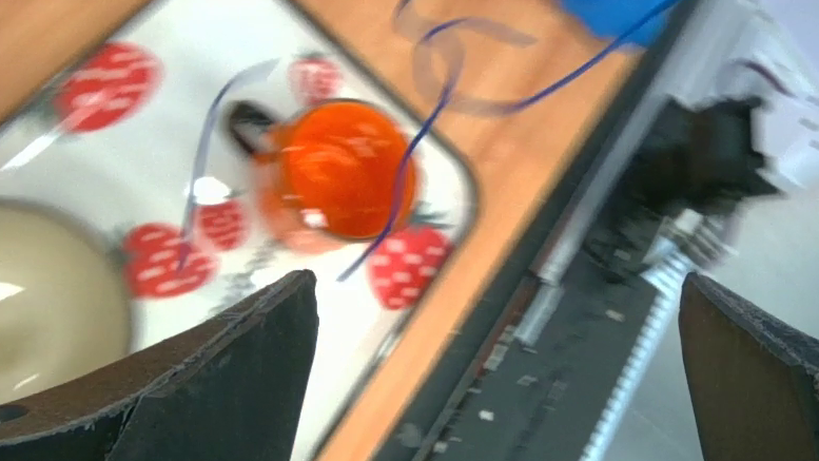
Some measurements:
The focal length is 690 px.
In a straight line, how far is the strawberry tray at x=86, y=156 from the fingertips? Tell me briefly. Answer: 14 inches, roughly.
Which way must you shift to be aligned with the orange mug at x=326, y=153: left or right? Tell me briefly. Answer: Easy: left.
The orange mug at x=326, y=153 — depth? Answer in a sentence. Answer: The camera is 17 inches from the orange mug at x=326, y=153.
